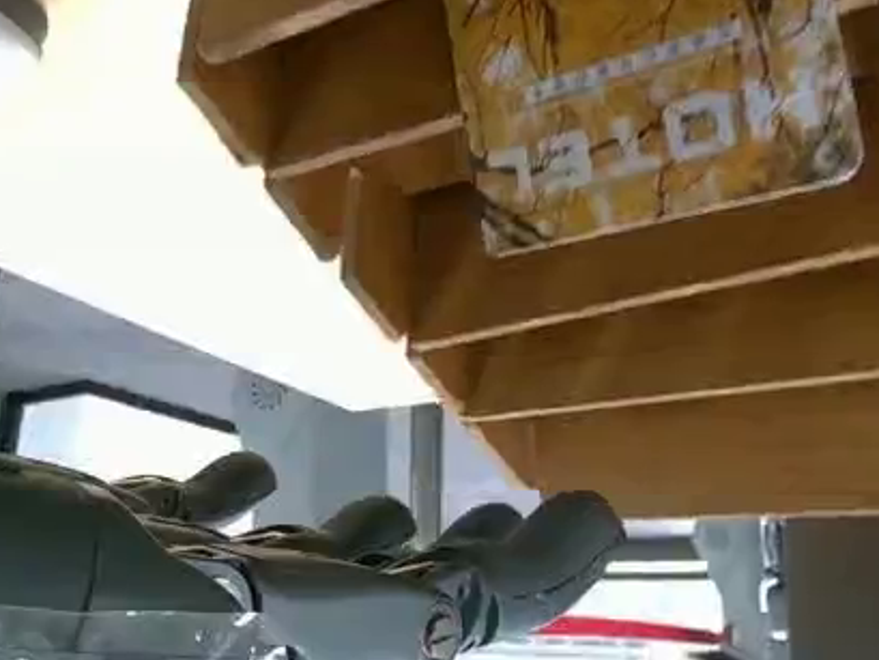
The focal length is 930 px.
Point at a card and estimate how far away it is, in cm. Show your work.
Location: (658, 59)
Endpoints: (456, 92), (834, 9)
Size in pixels = √((834 − 456)² + (92 − 9)²) = 387 px
True size ≈ 5.4 cm
Distance from the camera = focal length × true size / size in pixels = 930 × 5.4 / 387 = 13.0 cm
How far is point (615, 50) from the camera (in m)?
0.132
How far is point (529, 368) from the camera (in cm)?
20.7
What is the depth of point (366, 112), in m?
0.163
